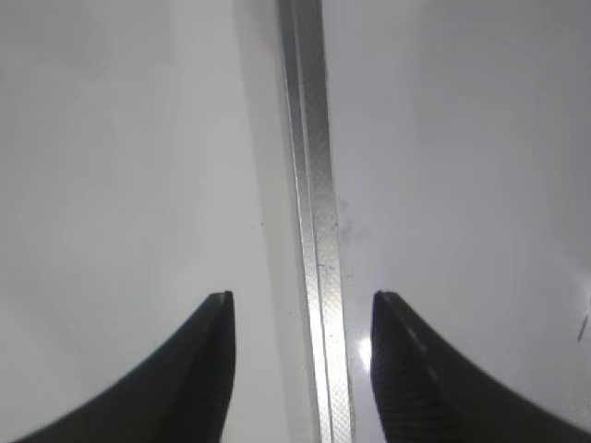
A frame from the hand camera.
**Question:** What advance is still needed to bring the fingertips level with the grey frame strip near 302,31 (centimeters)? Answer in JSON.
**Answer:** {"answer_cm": 8.2}

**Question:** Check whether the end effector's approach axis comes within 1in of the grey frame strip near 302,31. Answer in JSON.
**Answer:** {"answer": false}

